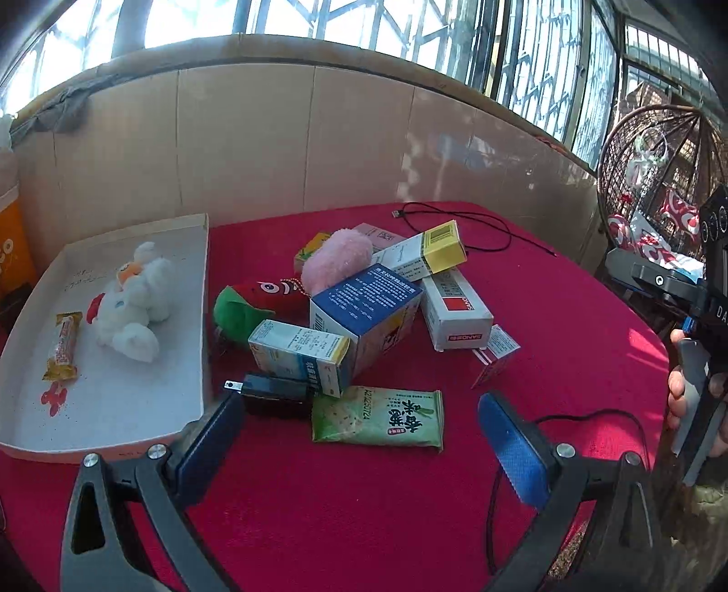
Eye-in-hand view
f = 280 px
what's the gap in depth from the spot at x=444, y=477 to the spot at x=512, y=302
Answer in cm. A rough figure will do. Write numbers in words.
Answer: Seventeen centimetres
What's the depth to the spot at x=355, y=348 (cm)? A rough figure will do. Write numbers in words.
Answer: Nineteen centimetres
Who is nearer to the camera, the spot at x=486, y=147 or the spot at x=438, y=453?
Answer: The spot at x=438, y=453
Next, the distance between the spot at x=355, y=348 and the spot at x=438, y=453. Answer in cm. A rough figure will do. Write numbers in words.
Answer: Nine centimetres
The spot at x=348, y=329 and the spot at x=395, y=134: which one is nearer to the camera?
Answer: The spot at x=348, y=329
